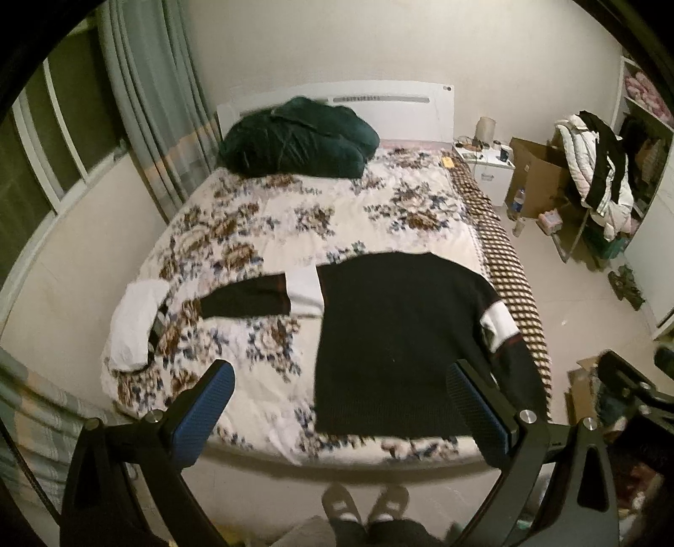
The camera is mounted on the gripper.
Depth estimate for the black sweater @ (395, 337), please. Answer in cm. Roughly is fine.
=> 70
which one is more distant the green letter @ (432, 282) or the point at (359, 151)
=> No green letter in this image
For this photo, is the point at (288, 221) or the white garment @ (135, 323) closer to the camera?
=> white garment @ (135, 323)
